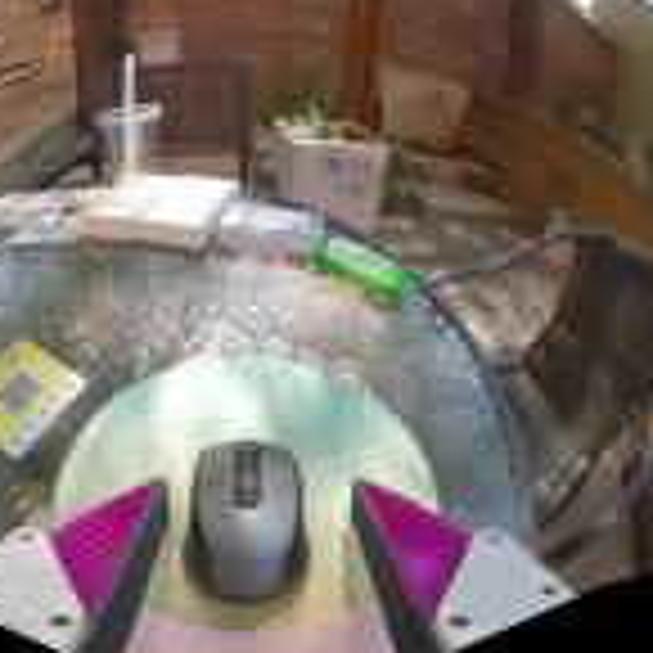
- What's the range from the camera to the surface at (33,83) in centimeters? Digits only.
= 194.8
- What's the distance to the surface at (488,497) from the camera position in centimeters? Digits only.
= 22.8
- How much farther from the camera is the surface at (407,245) than the surface at (33,457) in centimeters? Digits only.
= 183.3
- Estimate the true distance between the surface at (407,245) and the surface at (565,421). (in centimeters) Digits only.
= 142.6
- From where this photo was taken, how far away is the surface at (574,475) in centimeters? Digits only.
= 65.1
- Check whether the distance from the camera to the surface at (204,173) is below 80cm. Answer yes or no.
= No
- the depth at the surface at (565,421) in centimeters? Digits only.
= 74.3
- how far between the surface at (488,497) and the surface at (574,475)
(in centimeters) Digits only.
= 62.6
